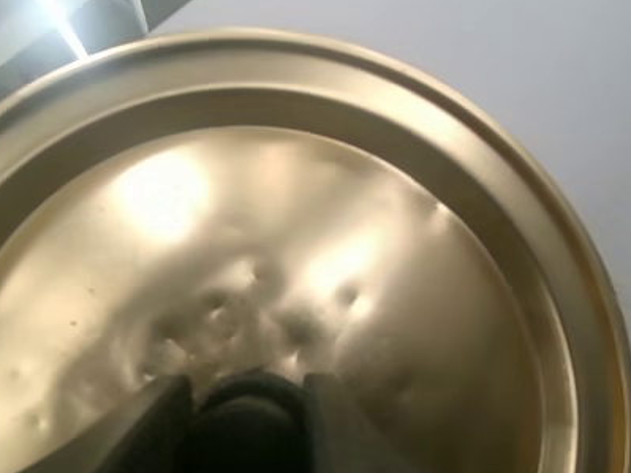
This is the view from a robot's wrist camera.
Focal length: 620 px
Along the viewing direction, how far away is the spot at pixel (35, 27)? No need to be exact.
215 cm.
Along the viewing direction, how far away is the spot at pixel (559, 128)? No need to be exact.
49 cm.
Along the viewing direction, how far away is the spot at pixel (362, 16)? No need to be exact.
46 cm.
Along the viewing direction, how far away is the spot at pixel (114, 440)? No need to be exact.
9 cm.
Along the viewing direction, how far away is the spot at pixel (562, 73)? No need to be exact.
49 cm.
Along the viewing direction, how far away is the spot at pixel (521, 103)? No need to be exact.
48 cm.
